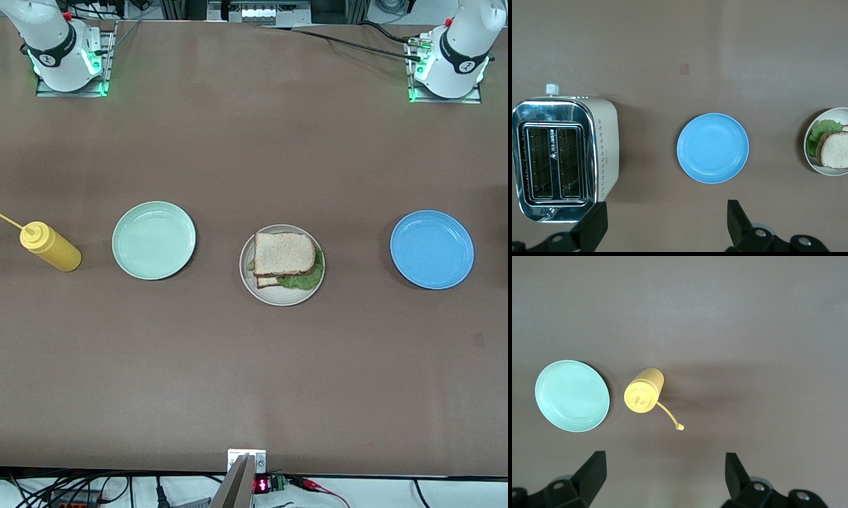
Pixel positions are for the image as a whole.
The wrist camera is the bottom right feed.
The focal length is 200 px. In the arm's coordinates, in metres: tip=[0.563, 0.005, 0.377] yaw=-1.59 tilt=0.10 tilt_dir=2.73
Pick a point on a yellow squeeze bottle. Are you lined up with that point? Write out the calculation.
Yellow squeeze bottle: at (643, 393)
Spot straight below the gripper: (681, 376)
Offset right in the image ~ -0.064 m
Offset up in the image ~ -0.002 m
Image right, in the arm's axes = (cos(yaw), sin(yaw)) = (cos(-1.59), sin(-1.59)) = (-0.019, -1.000)
Image up, in the arm's axes = (-sin(yaw), cos(yaw)) = (1.000, -0.019)
Move = offset right * image right + offset up * image up = -0.064 * (-0.019, -1.000) + (-0.002) * (1.000, -0.019) = (-0.001, 0.064) m
Target = tip + move = (0.563, 0.005) + (-0.001, 0.064) = (0.562, 0.069) m
Distance to move = sqrt((-0.001)**2 + 0.064**2) = 0.064 m
Lined up (within 0.02 m)? 0.064 >= 0.02, so no
